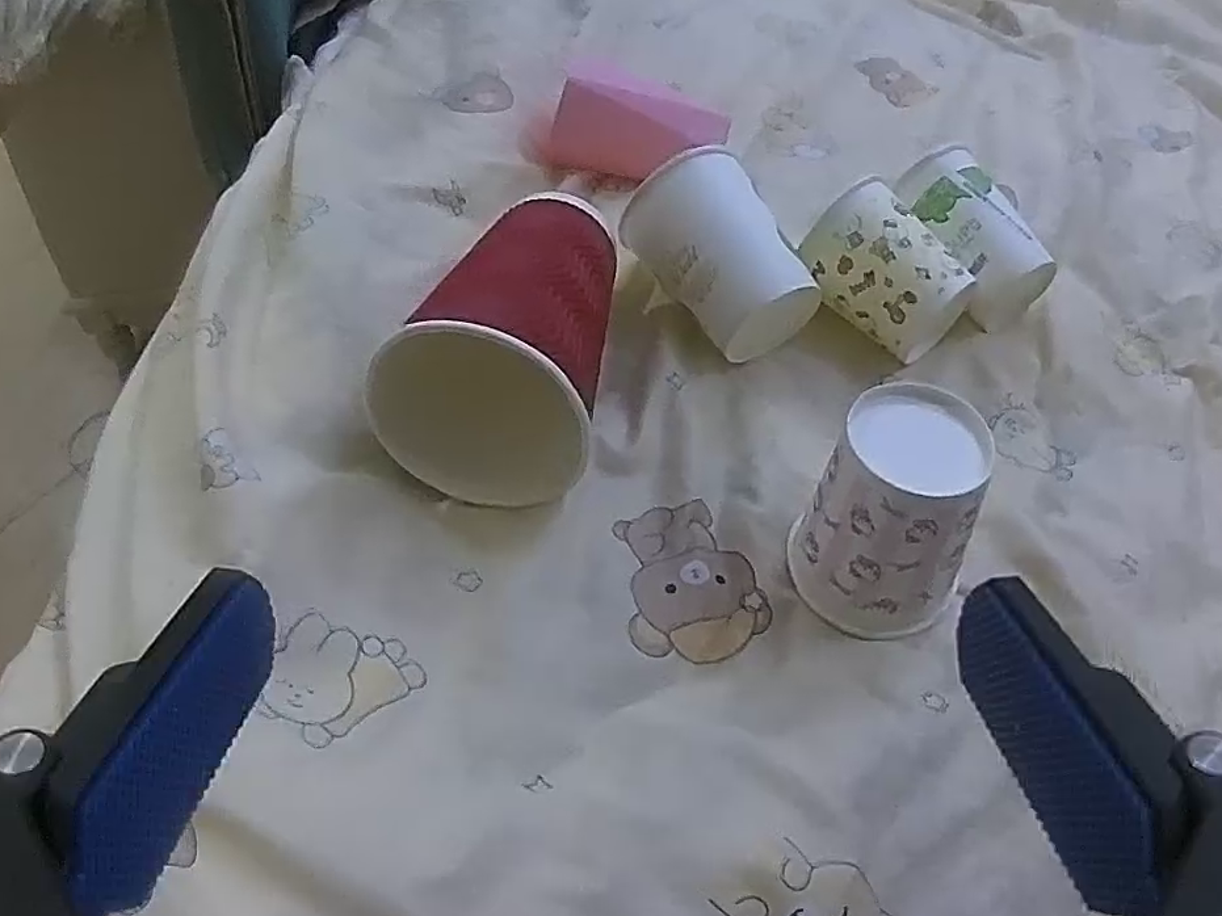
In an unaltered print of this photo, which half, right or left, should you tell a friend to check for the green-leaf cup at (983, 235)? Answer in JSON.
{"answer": "right"}

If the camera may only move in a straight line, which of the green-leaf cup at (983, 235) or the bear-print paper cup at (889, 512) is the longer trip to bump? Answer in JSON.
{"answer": "the green-leaf cup"}

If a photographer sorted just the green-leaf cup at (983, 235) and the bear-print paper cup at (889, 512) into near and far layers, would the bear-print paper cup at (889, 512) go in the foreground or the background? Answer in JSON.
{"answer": "the foreground"}

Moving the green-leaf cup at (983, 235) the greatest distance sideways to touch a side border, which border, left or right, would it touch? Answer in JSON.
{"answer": "left"}

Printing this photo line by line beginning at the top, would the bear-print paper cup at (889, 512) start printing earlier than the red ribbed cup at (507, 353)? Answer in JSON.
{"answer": "no"}

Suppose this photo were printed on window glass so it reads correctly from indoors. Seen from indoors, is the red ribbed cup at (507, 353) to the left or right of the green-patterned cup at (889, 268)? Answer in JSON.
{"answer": "left"}

